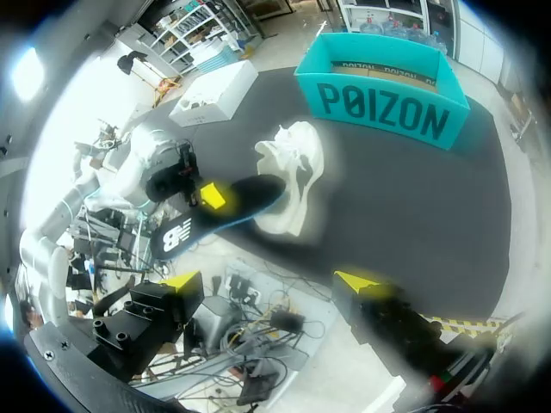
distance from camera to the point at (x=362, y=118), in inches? I'd say 14 inches.
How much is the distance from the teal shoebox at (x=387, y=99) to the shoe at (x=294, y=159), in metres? Around 0.25 metres.
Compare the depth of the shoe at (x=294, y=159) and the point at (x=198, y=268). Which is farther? The point at (x=198, y=268) is more distant.
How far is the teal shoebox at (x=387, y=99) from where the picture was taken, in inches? I'd estimate 11 inches.
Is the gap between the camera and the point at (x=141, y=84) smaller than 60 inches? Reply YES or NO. NO
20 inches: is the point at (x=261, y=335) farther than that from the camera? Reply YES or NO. YES
